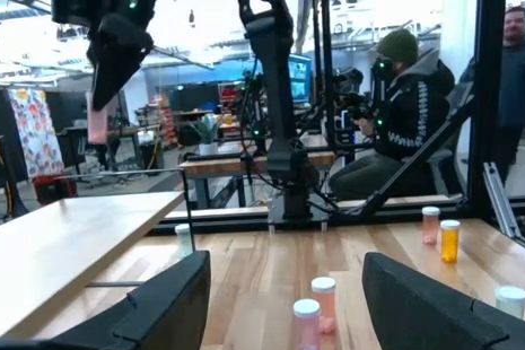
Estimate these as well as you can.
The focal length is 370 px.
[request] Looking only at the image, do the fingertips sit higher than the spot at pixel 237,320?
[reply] yes
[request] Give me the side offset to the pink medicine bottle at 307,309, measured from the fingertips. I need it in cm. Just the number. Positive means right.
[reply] +3.5
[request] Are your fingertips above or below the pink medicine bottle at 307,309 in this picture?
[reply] above
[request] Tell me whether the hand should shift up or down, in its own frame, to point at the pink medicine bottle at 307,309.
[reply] down
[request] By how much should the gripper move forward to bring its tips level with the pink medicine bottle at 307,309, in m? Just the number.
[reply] 0.206
